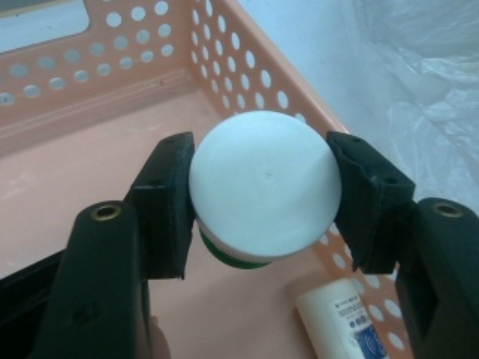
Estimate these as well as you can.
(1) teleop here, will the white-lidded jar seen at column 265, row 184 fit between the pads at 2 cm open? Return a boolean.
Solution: False
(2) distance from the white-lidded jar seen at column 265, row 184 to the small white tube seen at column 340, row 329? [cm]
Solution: Approximately 10.5 cm.
